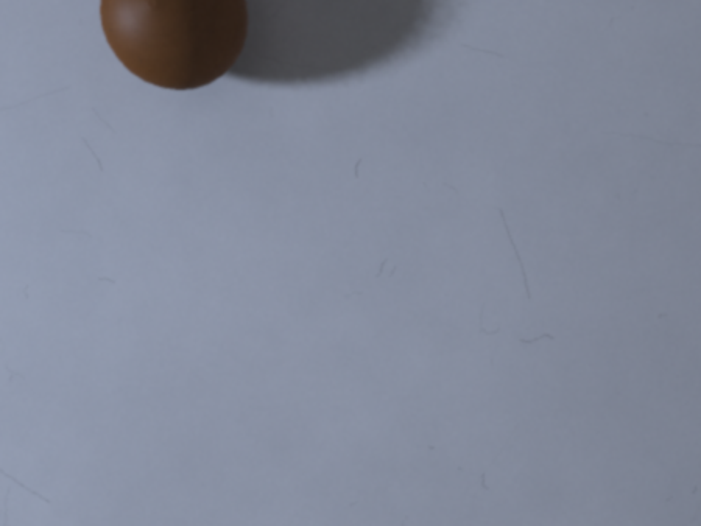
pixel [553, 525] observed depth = 24.5cm
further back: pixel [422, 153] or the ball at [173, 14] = pixel [422, 153]
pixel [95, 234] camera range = 24.2cm
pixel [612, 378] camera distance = 23.6cm
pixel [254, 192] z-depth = 23.6cm
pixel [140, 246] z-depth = 24.1cm
